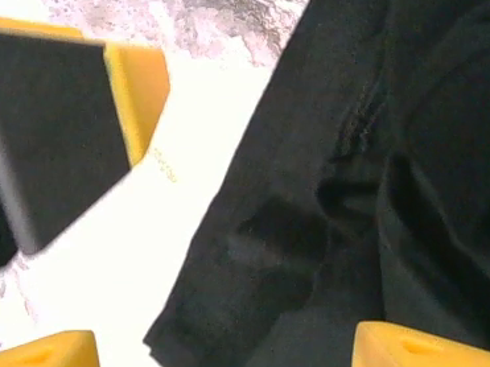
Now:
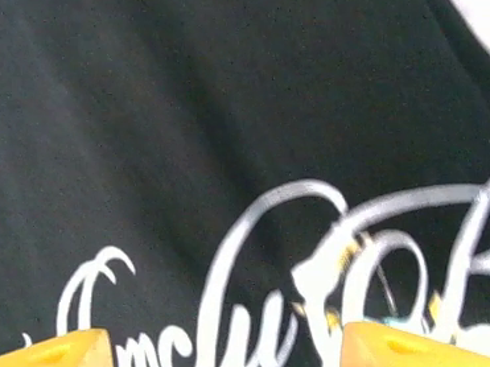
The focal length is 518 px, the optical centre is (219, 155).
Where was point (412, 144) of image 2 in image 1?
out of view
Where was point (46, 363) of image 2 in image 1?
on the gripper
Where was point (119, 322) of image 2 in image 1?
out of view
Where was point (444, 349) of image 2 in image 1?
on the gripper
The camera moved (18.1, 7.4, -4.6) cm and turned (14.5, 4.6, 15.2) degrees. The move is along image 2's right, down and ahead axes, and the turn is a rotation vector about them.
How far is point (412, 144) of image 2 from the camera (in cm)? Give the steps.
Same point in image 1: out of view, so can't triangulate
Depth by eye ≈ 13.5 cm
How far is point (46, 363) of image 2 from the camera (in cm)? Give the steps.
Same point in image 1: it moves with the camera, so can't triangulate
Depth by eye ≈ 7.7 cm
